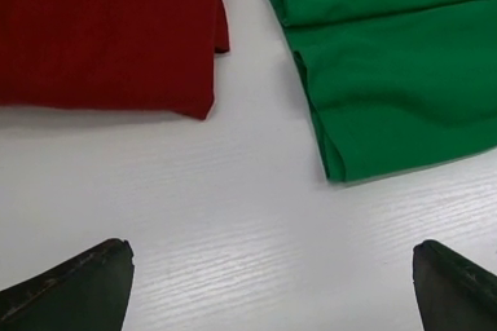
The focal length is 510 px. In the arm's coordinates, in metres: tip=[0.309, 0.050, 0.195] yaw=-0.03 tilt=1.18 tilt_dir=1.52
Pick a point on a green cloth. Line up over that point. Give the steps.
Green cloth: at (465, 30)
Spot straight below the gripper: (270, 299)
Offset right in the image ≈ 0.142 m
Offset up in the image ≈ 0.194 m
Image right, in the arm's axes = (cos(yaw), sin(yaw)) = (cos(-0.03), sin(-0.03)) = (1.000, -0.030)
Image up, in the arm's axes = (-sin(yaw), cos(yaw)) = (0.030, 1.000)
Move = offset right × image right + offset up × image up = 0.142 × (1.000, -0.030) + 0.194 × (0.030, 1.000) = (0.148, 0.190) m
New position = tip + move = (0.309, 0.050) + (0.148, 0.190) = (0.457, 0.240) m
Length of the move = √(0.148² + 0.190²) = 0.241 m
Lined up already (within 0.02 m)? 0.241 ≥ 0.02, so no
